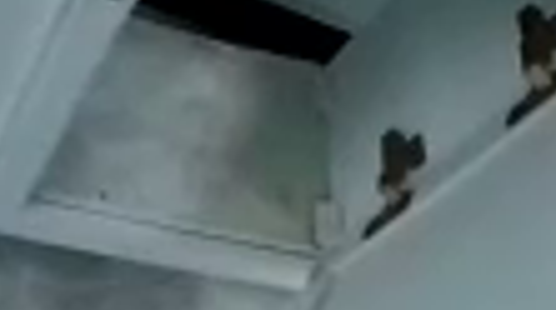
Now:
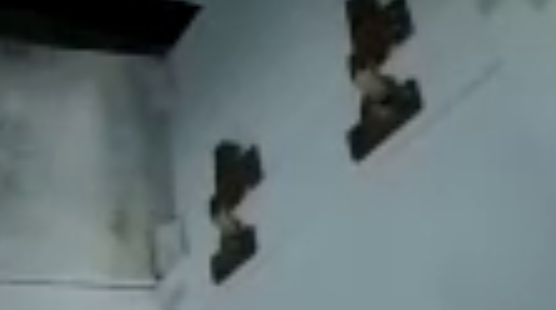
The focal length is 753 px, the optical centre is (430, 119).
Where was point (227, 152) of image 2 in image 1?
[394, 139]
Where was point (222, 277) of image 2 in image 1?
[381, 244]
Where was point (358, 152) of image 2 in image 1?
[521, 133]
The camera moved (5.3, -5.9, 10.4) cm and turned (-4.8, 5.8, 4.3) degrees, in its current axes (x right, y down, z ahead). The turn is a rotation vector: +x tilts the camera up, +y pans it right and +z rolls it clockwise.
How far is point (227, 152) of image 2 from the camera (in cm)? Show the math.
Match in image 1: (394, 139)
Lens distortion: small
Without the rotation = (394, 139) rotated by (4.8, -5.8, -4.3) degrees = (316, 81)
Shift in x = 316 - 227 = 89 px
Pixels from centre = 316 - 430 = -114 px
Depth = (focal length * move right - pixels from centre * move ahead) / shift = (753 * 5.3 - (-114) * 10.4) / 89 = (3990.9 - (-1185.6)) / 89 = 5176.5 / 89 = 58.2 cm
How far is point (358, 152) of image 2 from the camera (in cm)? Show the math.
Match in image 1: (521, 133)
Lens distortion: small
Without the rotation = (521, 133) rotated by (4.8, -5.8, -4.3) degrees = (443, 66)
Shift in y = 66 - 152 = -86 px
Pixels from centre = 66 - 119 = -53 px
Depth = (focal length * move down - pixels from centre * move ahead) / shift = (753 * (-5.9) - (-53) * 10.4) / (-86) = (-4442.7 - (-551.2)) / (-86) = -3891.5 / (-86) = 45.2 cm
